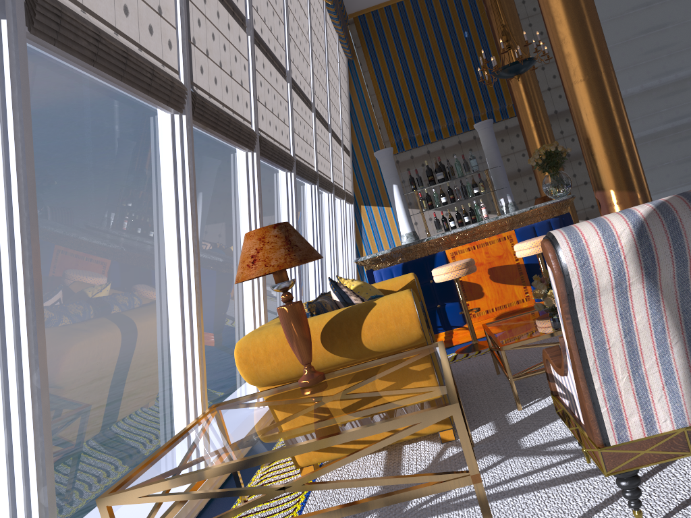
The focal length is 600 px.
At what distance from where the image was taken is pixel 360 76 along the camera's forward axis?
1230 centimetres

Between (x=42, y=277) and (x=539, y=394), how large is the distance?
19077 mm

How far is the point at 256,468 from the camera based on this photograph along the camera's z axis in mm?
3729

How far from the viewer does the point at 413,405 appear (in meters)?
3.15

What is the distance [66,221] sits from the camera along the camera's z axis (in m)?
20.0

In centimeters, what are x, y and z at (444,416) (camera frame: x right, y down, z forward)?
(27, 47, 186)

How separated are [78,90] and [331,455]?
22.6 meters

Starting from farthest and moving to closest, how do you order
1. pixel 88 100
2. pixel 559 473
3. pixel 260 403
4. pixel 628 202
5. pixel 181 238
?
pixel 88 100 > pixel 628 202 > pixel 181 238 > pixel 559 473 > pixel 260 403

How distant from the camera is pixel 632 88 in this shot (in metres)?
11.7

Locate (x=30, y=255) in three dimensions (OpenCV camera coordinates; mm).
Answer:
(-1100, -34, 2005)

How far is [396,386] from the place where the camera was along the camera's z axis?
95.4 inches

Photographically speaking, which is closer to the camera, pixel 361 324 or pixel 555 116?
pixel 361 324

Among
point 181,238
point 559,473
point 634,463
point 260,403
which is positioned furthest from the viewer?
point 181,238

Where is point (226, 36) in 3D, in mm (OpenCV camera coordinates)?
(-956, -1655, 4331)

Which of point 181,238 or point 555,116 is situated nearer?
point 181,238

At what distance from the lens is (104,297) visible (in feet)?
65.4

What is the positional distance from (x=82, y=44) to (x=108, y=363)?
19255 millimetres

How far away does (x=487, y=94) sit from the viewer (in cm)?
1195

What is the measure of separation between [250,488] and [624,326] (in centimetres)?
126

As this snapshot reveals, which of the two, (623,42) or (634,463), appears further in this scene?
(623,42)

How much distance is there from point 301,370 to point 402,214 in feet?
13.6

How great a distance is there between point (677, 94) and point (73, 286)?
58.5 ft

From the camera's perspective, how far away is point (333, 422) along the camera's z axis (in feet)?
9.54
